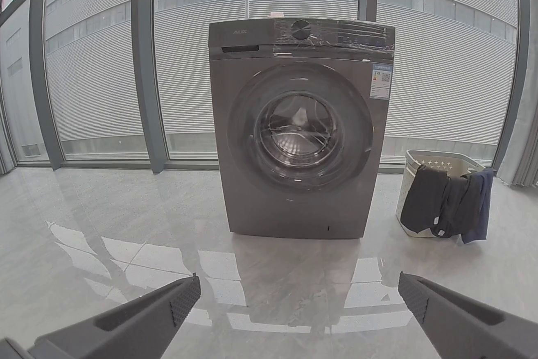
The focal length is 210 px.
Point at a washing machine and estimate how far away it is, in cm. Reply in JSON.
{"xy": [299, 90], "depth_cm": 64.1}
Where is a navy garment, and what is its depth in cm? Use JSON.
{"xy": [487, 175], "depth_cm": 71.9}
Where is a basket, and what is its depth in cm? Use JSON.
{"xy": [457, 164], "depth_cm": 95.7}
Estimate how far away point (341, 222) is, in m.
0.854
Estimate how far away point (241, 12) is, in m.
1.141
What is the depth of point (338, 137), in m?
0.704
